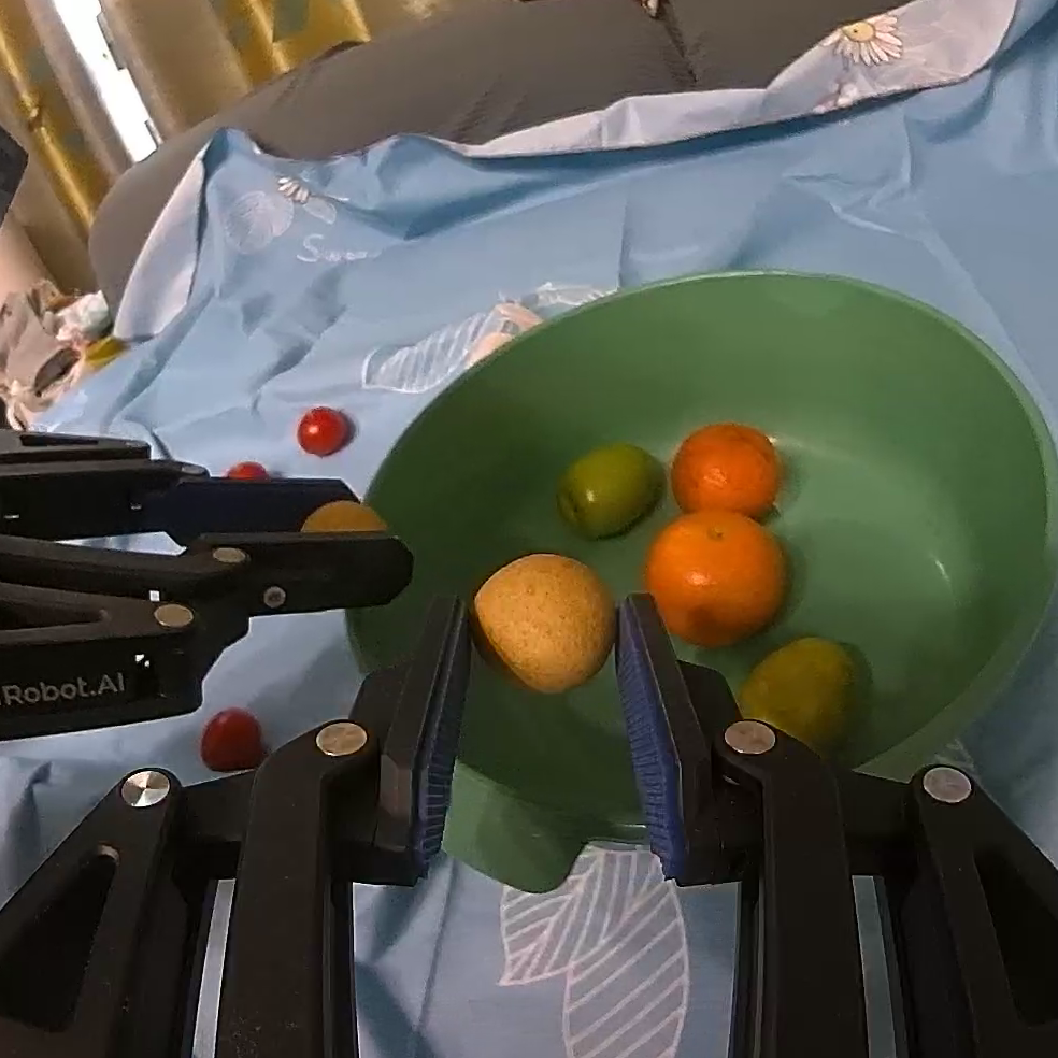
- If someone slid the green bowl at pixel (956, 394) over to the pale yellow fruit at pixel (543, 620), would it travel up or down in the frame?
(A) up
(B) down
- (B)
- Pretend the robot grabs the yellow-green fruit at pixel (799, 690) and brings it to the pale yellow fruit at pixel (543, 620). Does the gripper carry it left or right in the frame?
(A) right
(B) left
- (B)
- Ignoring horizontal offset, is the yellow-orange fruit at pixel (345, 516) down or up from the yellow-green fruit at pixel (799, 690) in the frame?
(A) up
(B) down
- (A)
- Left or right: which way does the yellow-orange fruit at pixel (345, 516) travel to reach the green bowl at pixel (956, 394) in this shot?
(A) left
(B) right
- (B)
